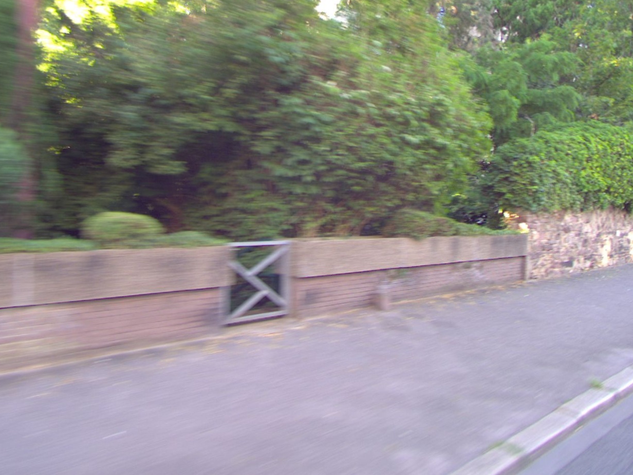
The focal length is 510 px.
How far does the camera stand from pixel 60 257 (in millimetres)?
4006

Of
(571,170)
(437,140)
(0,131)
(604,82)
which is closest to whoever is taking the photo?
(0,131)

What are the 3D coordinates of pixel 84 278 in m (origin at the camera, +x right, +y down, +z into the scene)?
(-1.95, 0.33, 4.14)

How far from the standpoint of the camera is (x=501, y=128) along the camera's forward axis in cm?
1451

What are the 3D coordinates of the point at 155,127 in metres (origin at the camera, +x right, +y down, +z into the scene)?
(-1.91, -1.26, 5.88)

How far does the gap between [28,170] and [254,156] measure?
9.57ft

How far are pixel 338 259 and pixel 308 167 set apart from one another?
1176mm

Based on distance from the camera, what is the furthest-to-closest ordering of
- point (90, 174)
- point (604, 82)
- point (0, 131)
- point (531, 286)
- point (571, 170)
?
point (604, 82)
point (571, 170)
point (531, 286)
point (90, 174)
point (0, 131)

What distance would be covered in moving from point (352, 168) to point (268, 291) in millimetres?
1964

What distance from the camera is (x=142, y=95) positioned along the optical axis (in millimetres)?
6360

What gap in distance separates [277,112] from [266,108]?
11.2 inches

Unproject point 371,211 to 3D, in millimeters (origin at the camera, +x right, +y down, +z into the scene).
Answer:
(768, -362, 7335)

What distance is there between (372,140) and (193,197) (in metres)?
2.70

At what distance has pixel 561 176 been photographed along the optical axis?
10699 millimetres

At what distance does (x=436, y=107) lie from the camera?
23.2ft

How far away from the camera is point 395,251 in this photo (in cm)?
722

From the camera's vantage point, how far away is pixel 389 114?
265 inches

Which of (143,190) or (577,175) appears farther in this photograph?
(577,175)

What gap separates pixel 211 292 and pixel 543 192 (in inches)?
265

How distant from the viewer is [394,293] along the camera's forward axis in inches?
291

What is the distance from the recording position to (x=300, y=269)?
6.00 meters

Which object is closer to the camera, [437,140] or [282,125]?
[282,125]
